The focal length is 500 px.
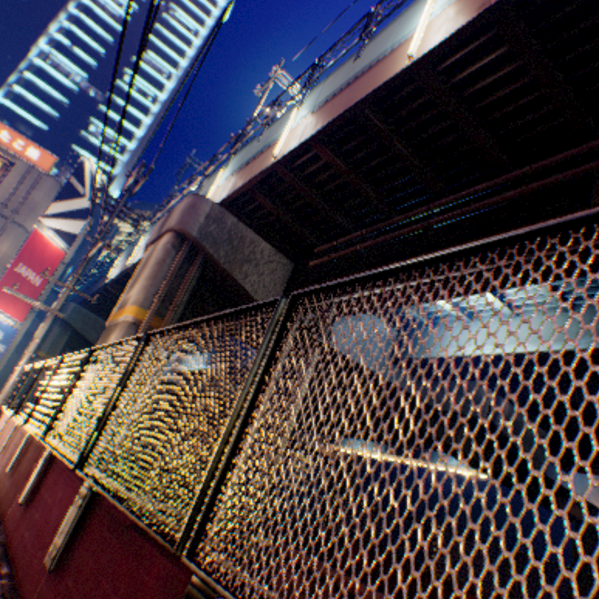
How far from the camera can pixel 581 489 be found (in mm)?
25719

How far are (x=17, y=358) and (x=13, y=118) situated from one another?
3504 centimetres

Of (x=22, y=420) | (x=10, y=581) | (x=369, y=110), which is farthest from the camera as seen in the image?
(x=369, y=110)

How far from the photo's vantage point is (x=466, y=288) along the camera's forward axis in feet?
41.9

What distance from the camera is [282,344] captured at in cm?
222

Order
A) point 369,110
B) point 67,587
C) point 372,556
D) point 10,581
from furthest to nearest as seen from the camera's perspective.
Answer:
point 372,556, point 369,110, point 10,581, point 67,587

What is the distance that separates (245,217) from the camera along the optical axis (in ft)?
55.4

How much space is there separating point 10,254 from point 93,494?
2375 cm

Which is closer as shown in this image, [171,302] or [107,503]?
[107,503]

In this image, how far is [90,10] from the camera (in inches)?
2203

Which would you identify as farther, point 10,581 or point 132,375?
point 10,581

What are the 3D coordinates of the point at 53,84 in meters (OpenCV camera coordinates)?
(-25.98, -22.81, 52.72)

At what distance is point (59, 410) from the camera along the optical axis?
5.78m

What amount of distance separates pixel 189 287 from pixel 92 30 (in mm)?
53368

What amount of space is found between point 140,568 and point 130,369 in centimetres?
174

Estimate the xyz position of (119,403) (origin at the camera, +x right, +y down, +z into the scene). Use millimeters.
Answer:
(-1421, 818, 3959)

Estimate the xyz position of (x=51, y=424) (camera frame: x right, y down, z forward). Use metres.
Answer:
(-2.82, 1.43, 5.72)

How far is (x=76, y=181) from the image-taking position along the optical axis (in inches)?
1043

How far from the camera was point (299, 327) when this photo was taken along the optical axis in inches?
87.1

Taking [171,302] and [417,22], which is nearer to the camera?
[417,22]

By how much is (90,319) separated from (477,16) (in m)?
36.4

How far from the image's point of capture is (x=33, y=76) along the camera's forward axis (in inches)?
2037

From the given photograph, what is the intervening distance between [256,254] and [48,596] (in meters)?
14.0
